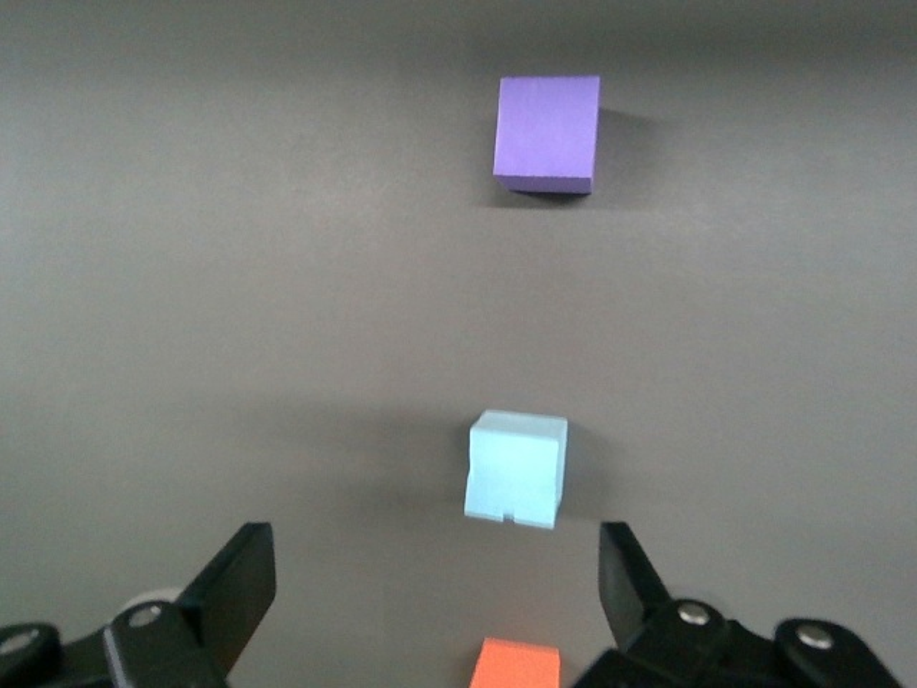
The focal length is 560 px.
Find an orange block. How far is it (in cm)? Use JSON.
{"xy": [516, 664], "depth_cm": 41.8}
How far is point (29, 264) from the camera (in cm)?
51.7
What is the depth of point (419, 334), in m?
0.433
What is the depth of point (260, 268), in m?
0.460
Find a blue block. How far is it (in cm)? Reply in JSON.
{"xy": [516, 469], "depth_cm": 36.4}
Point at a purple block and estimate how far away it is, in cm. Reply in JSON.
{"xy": [546, 132], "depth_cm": 34.2}
